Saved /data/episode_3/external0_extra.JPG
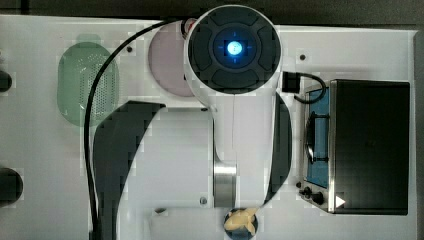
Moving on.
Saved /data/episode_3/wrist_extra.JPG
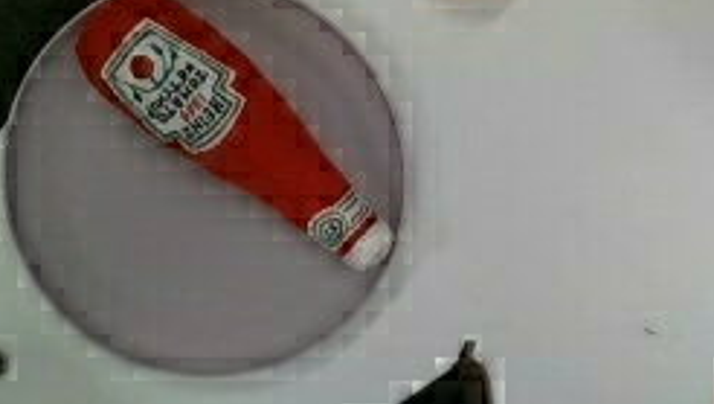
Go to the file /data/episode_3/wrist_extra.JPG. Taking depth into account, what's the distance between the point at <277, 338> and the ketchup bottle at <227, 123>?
I get 5 inches.
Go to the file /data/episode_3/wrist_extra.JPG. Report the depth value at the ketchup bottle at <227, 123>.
About 20 inches.
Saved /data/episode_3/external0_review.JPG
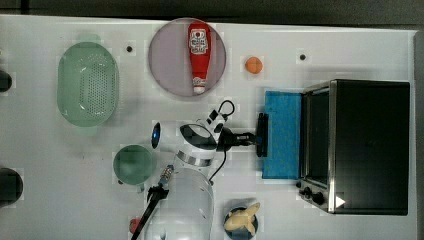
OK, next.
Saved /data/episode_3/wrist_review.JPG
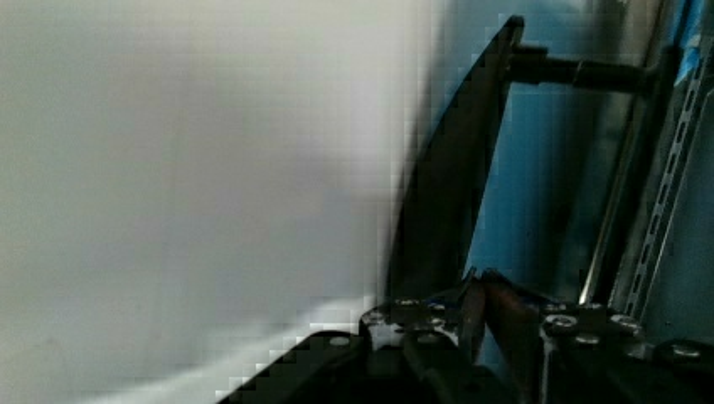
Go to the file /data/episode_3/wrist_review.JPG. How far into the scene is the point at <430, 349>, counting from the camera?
Maybe 4 inches.
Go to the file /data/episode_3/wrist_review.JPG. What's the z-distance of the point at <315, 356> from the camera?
4 inches from the camera.
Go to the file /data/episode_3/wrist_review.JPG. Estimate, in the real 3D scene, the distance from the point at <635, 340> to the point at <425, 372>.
It comes to 2 inches.
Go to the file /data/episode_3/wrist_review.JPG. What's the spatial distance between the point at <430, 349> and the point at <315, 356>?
Just about 1 inch.
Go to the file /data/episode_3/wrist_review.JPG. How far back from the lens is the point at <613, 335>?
It's roughly 4 inches from the lens.
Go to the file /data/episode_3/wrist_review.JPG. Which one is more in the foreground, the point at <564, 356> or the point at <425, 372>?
The closer one is the point at <425, 372>.
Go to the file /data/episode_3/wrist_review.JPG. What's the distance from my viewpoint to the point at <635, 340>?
Maybe 4 inches.
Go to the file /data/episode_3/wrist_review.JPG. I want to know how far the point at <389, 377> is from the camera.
It's about 4 inches away.
